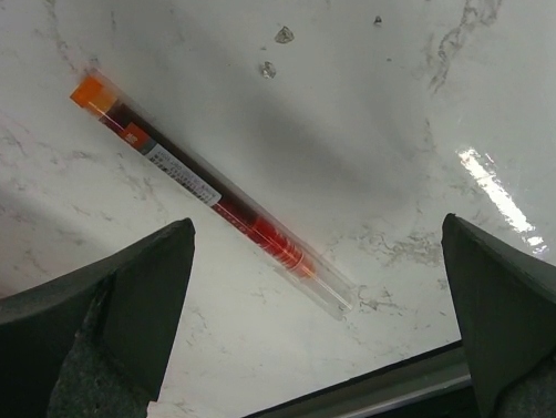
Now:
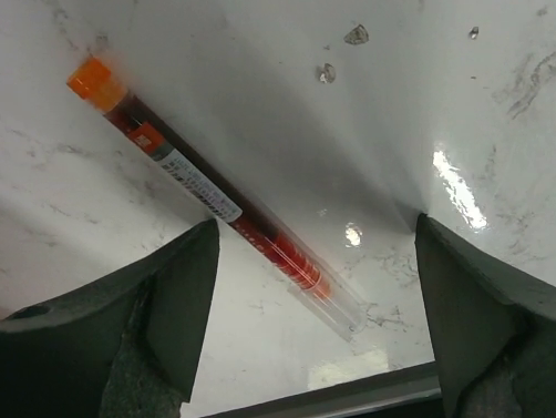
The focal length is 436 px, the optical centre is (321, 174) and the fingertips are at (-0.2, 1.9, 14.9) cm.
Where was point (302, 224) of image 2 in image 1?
[279, 207]
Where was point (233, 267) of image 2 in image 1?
[229, 256]
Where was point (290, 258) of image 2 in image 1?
[271, 239]
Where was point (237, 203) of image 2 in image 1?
[216, 188]
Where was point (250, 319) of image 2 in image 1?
[255, 309]
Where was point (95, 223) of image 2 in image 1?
[110, 220]
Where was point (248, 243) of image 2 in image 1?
[233, 227]
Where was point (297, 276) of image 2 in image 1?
[280, 256]
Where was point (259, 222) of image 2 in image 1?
[238, 205]
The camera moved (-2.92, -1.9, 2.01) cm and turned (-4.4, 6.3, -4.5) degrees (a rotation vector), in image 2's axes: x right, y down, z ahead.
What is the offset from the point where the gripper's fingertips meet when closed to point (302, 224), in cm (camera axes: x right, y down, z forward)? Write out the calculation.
Match in image 1: (279, 207)
Lens distortion: small
With the camera's turn undone = (279, 207) rotated by (4.4, -6.3, 4.5) degrees = (229, 168)
Disparity in x = 229 - 302 = -73 px
Pixels from centre = 229 - 321 = -92 px
Depth = (focal length * move right - pixels from centre * move ahead) / disparity = (436 * (-2.92) - (-92) * 2.01) / (-73) = (-1273.12 - (-184.92)) / (-73) = -1088.2 / (-73) = 14.9 cm
Right of the camera = (x - centre x) * depth / focal length = (302 - 321) * 14.9 / 436 = -0.6 cm
Down from the camera = (y - centre y) * depth / focal length = (224 - 174) * 14.9 / 436 = 1.7 cm
Offset = (right, down, depth) - fingertips = (-0.6, 1.7, 14.9) - (-0.2, 1.9, 14.9) = (-0.4, -0.2, 0.0) cm
Between the fingers? yes
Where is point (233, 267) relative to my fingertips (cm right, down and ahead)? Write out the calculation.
Match in image 1: (229, 256)
Lens distortion: small
With the camera's turn undone = (229, 256) rotated by (4.4, -6.3, 4.5) degrees = (174, 214)
Disparity in x = 174 - 233 = -59 px
Pixels from centre = 174 - 321 = -147 px
Depth = (focal length * move right - pixels from centre * move ahead) / disparity = (436 * (-2.92) - (-147) * 2.01) / (-59) = (-1273.12 - (-295.47)) / (-59) = -977.65 / (-59) = 16.6 cm
Right of the camera = (x - centre x) * depth / focal length = (233 - 321) * 16.6 / 436 = -3.4 cm
Down from the camera = (y - centre y) * depth / focal length = (267 - 174) * 16.6 / 436 = 3.5 cm
Offset = (right, down, depth) - fingertips = (-3.4, 3.5, 16.6) - (-0.2, 1.9, 14.9) = (-3.2, 1.6, 1.7) cm
Between the fingers? no
